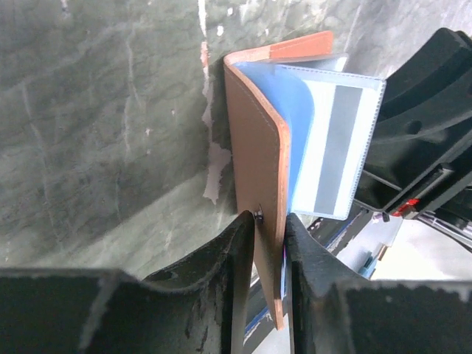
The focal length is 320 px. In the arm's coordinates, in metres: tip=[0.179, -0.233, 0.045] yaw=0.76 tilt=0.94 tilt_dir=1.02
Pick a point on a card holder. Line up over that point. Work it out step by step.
Card holder: at (260, 132)
Going straight down, the gripper lands at: (207, 180)
Error right in the picture ≈ 0.000 m
Error up in the picture ≈ 0.043 m
Picture right, in the arm's axes = (cos(yaw), sin(yaw)) = (cos(0.76), sin(0.76)) = (0.725, 0.689)
Picture up, in the arm's axes = (-sin(yaw), cos(yaw)) = (-0.689, 0.725)
Move = error right × picture right + error up × picture up = 0.000 × (0.725, 0.689) + 0.043 × (-0.689, 0.725) = (-0.030, 0.031) m
Goal = tip + move = (0.179, -0.233) + (-0.030, 0.031) = (0.149, -0.202) m
Distance to move = √((-0.030)² + 0.031²) = 0.043 m
Already lined up (within 0.02 m)? 0.043 ≥ 0.02, so no
